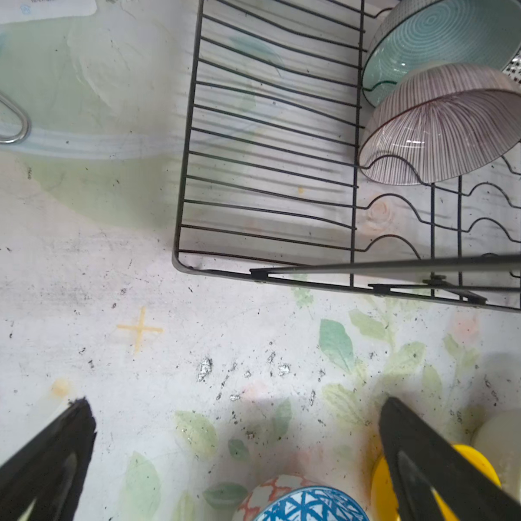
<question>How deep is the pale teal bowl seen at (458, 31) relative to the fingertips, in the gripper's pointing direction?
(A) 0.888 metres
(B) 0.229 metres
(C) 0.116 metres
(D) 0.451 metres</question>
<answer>(B) 0.229 metres</answer>
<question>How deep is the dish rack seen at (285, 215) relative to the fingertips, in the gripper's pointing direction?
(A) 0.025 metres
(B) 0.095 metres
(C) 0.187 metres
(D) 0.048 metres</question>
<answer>(C) 0.187 metres</answer>
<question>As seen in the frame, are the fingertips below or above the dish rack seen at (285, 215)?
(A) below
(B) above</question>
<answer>(A) below</answer>
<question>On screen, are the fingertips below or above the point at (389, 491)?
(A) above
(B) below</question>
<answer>(A) above</answer>
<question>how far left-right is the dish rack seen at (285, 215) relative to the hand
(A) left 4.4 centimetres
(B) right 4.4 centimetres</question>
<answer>(B) right 4.4 centimetres</answer>
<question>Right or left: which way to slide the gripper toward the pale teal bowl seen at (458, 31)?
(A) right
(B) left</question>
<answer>(A) right</answer>
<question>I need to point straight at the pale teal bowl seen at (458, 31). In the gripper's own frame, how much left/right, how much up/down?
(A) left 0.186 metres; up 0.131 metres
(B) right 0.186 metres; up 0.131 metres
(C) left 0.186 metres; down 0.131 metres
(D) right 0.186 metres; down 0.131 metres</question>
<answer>(B) right 0.186 metres; up 0.131 metres</answer>
